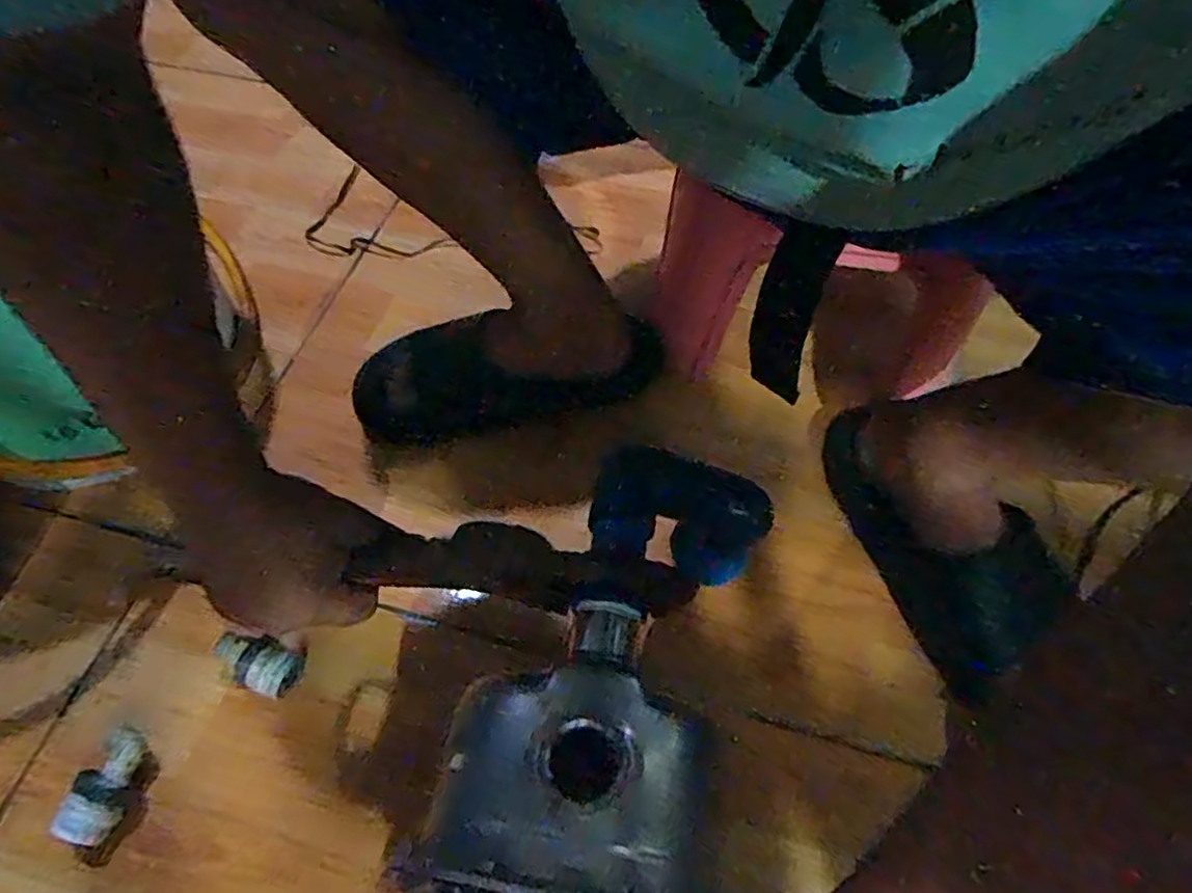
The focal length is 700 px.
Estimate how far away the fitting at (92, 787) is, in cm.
46.2
